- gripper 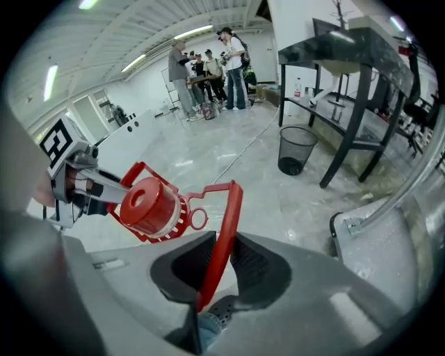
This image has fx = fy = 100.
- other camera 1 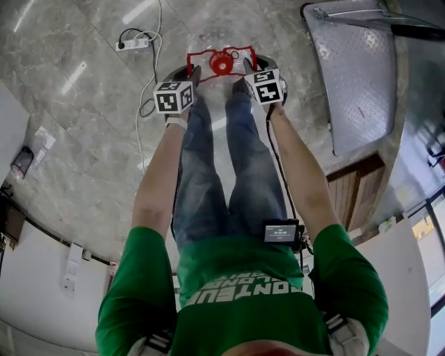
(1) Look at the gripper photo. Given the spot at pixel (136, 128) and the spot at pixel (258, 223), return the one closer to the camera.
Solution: The spot at pixel (258, 223).
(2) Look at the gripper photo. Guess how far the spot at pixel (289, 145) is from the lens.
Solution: 1.7ft.
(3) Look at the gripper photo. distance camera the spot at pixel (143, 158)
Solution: 4.4ft.
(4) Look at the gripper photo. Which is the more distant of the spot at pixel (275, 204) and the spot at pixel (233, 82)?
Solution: The spot at pixel (233, 82).
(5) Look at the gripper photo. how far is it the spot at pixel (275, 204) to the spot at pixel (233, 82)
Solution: 6.8ft.
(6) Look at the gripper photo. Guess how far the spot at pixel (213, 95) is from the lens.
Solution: 8.9ft.
